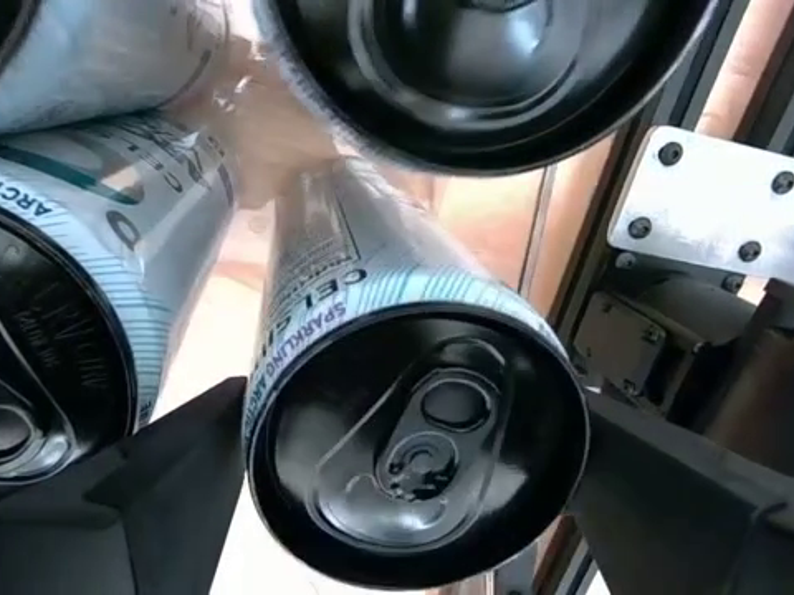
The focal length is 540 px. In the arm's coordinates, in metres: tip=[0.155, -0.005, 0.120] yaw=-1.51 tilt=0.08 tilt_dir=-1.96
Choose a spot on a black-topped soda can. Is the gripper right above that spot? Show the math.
Black-topped soda can: pixel (417, 418)
Spot straight below the gripper: (400, 391)
Error right in the image ≈ -0.002 m
Error up in the image ≈ 0.012 m (measured in the arm's xy plane; from this camera angle, the point appears below the landing spot)
Image right, in the arm's axes = (cos(yaw), sin(yaw)) = (cos(-1.51), sin(-1.51)) = (0.061, -0.998)
Image up, in the arm's axes = (-sin(yaw), cos(yaw)) = (0.998, 0.061)
Move = error right * image right + error up * image up = -0.002 * (0.061, -0.998) + 0.012 * (0.998, 0.061) = (0.012, 0.003) m
New position = tip + move = (0.155, -0.005) + (0.012, 0.003) = (0.167, -0.002) m
Length of the move = sqrt(0.012^2 + 0.003^2) = 0.012 m
Lined up (within 0.02 m)? 0.012 < 0.02, so yes
